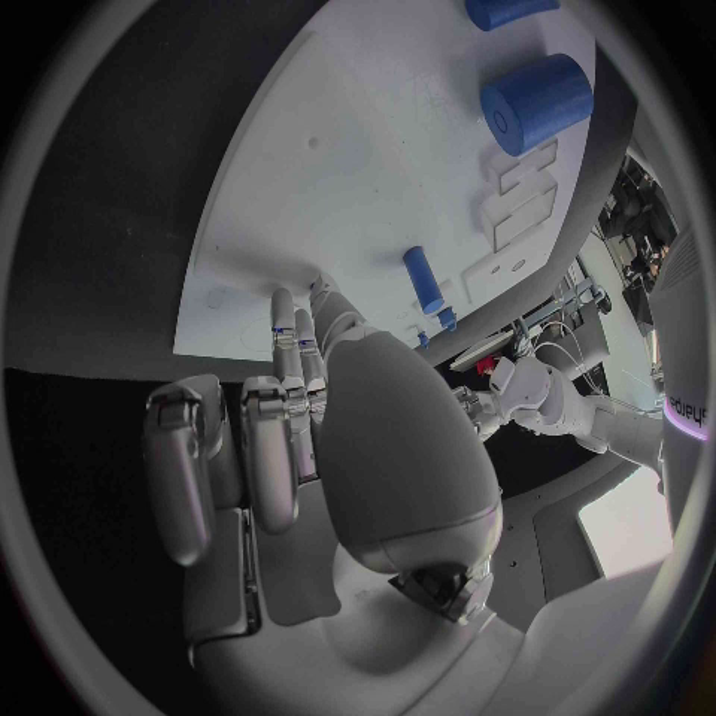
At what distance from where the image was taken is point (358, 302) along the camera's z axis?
17.4cm

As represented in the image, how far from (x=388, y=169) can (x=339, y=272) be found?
2.52 inches

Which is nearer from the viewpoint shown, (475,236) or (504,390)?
(475,236)

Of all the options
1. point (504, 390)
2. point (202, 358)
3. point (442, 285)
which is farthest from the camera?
point (504, 390)

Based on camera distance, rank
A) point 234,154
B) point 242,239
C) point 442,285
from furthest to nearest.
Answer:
point 442,285
point 242,239
point 234,154

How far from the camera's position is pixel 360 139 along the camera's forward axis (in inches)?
2.65

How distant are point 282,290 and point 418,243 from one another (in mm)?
100

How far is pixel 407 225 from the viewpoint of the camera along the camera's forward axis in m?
0.118

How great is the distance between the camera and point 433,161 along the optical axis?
8.8 cm

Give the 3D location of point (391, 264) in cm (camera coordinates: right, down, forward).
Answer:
(3.0, -5.7, 14.5)

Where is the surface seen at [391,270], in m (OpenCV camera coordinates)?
(0.031, -0.056, 0.152)

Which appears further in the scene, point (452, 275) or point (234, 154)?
point (452, 275)

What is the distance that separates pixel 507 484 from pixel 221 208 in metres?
3.195

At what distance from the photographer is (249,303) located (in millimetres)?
137

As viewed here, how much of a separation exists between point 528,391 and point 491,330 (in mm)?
324

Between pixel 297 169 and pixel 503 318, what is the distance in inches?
24.29

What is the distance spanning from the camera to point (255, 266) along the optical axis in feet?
0.335

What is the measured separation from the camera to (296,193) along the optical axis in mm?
77

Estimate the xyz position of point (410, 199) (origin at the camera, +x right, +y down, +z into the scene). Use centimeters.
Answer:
(3.5, -7.6, 10.2)

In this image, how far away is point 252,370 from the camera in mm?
238

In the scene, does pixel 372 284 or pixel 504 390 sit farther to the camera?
pixel 504 390

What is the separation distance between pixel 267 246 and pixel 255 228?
1.2 centimetres

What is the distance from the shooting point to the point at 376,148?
0.073 m
